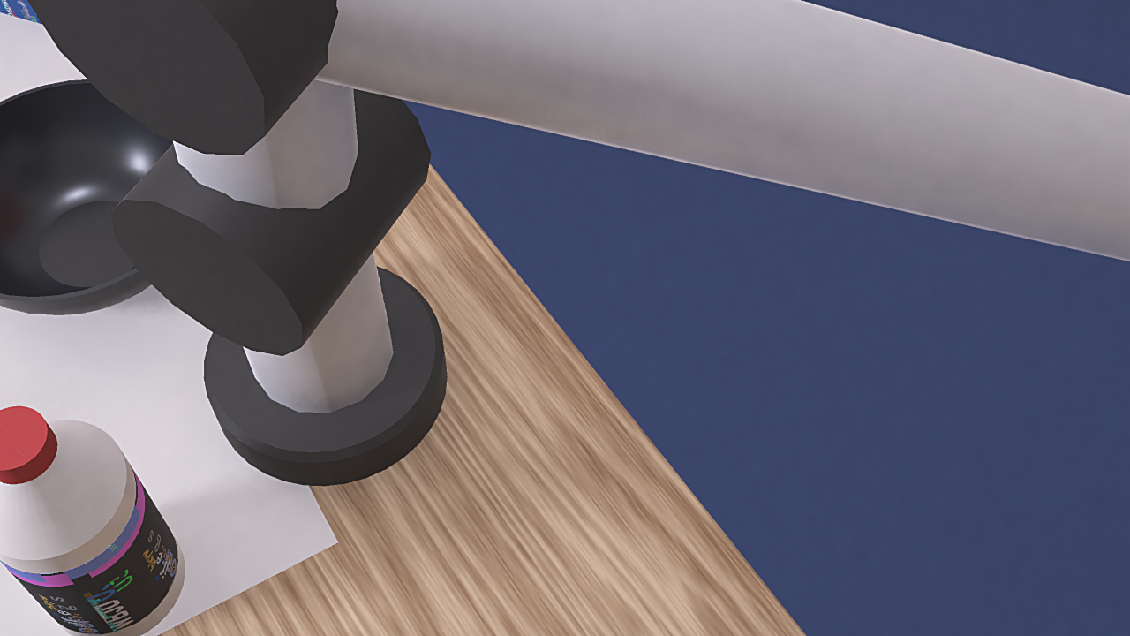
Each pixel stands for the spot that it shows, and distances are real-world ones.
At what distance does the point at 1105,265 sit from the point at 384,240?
4.655 ft

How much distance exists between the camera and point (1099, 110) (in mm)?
576

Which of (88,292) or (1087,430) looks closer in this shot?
(88,292)

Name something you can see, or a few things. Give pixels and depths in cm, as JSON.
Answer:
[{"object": "bottle", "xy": [83, 528], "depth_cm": 55.8}]

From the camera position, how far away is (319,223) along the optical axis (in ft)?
1.786

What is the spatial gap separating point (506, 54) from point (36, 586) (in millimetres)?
327

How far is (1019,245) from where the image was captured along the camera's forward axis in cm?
190.4

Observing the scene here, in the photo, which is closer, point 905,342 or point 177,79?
point 177,79

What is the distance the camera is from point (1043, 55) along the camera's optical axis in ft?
6.941

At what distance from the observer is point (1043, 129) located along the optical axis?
0.558 meters

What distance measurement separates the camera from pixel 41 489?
1.789ft

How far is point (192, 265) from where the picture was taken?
1.819 ft

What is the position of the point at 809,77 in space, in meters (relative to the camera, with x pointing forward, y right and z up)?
(0.510, 0.097, 0.095)

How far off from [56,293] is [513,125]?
4.349 feet

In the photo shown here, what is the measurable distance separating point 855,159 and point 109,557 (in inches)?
14.58

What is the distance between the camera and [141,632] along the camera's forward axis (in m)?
0.645

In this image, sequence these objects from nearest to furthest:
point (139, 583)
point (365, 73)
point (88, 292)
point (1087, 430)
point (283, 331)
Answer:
point (365, 73) → point (283, 331) → point (139, 583) → point (88, 292) → point (1087, 430)

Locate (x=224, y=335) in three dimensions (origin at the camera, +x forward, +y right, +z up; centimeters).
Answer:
(59.9, -15.7, -0.8)
